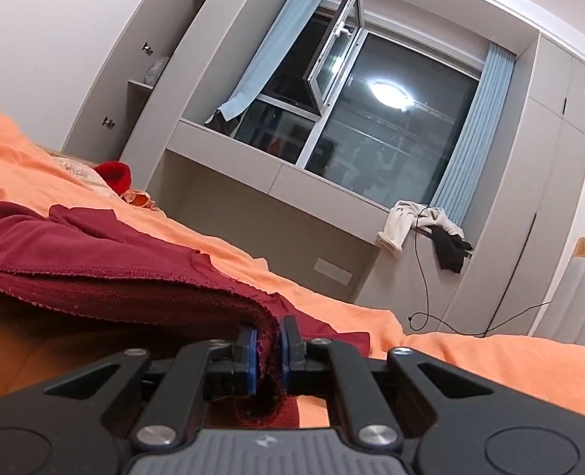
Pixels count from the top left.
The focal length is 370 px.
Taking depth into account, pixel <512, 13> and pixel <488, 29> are twenty-nine centimetres apart.
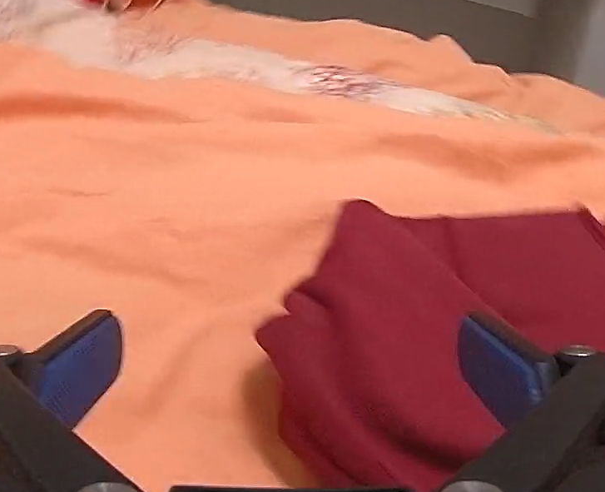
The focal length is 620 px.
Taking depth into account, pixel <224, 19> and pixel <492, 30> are one hundred forty centimetres apart.
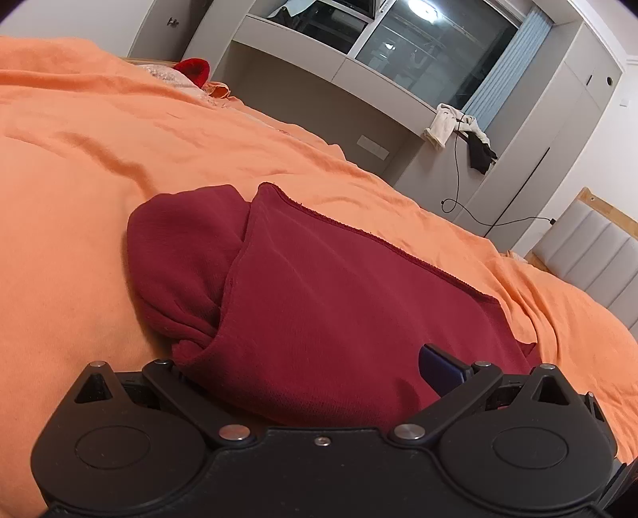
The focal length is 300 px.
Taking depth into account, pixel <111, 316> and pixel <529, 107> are two hundred thirty-four centimetres apart.
